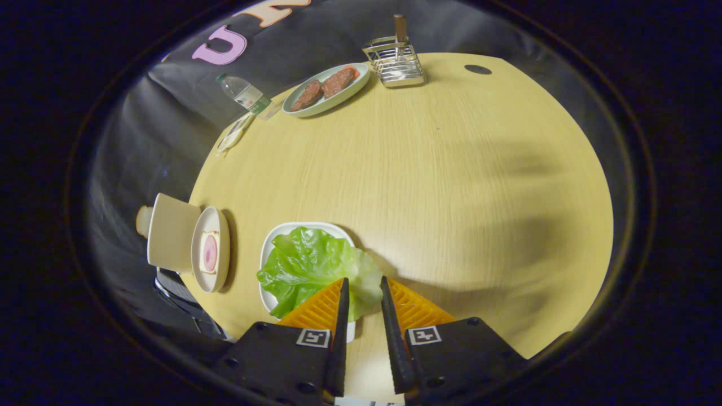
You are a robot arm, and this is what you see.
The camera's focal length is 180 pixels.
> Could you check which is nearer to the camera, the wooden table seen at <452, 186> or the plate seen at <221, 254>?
the wooden table
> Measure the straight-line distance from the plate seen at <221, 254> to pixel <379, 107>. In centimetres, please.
38.3 cm
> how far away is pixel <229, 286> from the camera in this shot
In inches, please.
9.9 in
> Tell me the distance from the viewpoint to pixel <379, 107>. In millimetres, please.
252 mm
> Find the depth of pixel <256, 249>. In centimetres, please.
24.8 cm
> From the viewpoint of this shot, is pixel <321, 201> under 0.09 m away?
no
